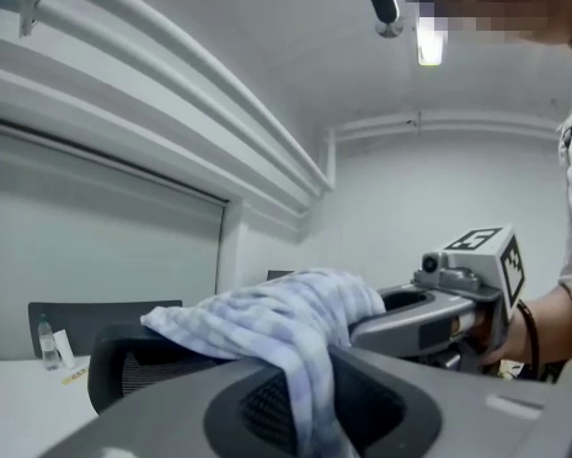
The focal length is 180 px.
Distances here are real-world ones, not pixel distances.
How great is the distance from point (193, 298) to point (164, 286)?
0.248 meters

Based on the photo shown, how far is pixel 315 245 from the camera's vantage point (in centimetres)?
212.7

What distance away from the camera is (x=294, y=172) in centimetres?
151.5

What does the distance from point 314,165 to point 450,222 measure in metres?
1.426

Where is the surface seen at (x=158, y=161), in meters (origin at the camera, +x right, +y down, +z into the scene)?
(-0.758, -0.415, 1.009)

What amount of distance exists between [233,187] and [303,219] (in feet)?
3.497

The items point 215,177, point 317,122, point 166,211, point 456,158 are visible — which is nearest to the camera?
point 166,211

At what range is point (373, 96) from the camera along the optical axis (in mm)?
1754

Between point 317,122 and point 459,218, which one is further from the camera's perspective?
point 317,122

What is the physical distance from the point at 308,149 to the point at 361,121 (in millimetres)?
740

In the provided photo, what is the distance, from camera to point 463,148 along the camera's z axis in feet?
4.833

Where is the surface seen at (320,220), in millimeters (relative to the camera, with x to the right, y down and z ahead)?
(403, -99, 2175)

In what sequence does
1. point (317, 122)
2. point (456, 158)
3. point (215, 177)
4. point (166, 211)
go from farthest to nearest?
point (317, 122)
point (456, 158)
point (215, 177)
point (166, 211)

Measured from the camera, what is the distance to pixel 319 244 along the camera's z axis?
2.107 metres

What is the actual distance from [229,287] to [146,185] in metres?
0.909

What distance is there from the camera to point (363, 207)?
1946 millimetres

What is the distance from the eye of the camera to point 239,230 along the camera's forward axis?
57.01 inches

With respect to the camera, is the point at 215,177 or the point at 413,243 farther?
the point at 413,243

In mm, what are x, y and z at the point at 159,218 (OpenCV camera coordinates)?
(-828, -90, 1130)

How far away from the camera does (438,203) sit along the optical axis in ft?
4.992

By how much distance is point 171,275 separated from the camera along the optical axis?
115.5cm

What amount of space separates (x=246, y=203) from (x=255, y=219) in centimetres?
17.5

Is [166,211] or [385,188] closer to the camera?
[166,211]
